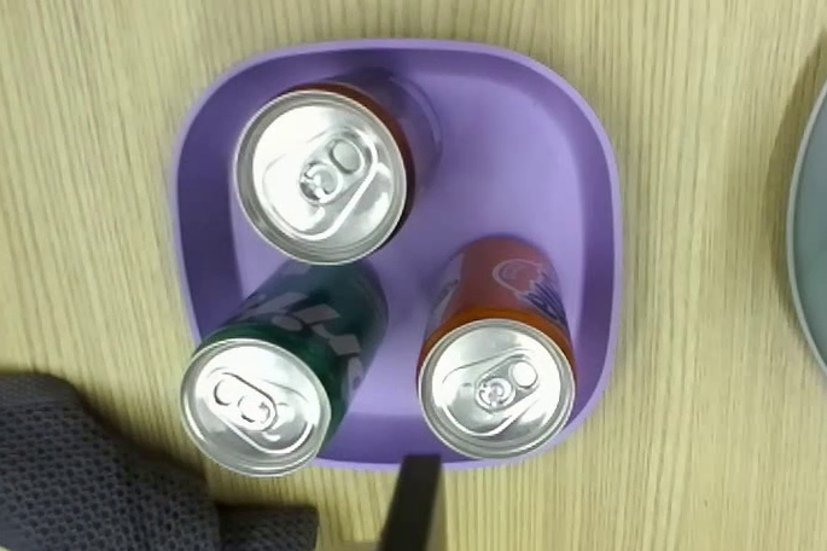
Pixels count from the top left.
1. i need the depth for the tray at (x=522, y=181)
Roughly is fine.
about 376mm
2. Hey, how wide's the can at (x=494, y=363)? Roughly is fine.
about 50mm
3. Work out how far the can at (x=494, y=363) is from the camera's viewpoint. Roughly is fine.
about 295mm
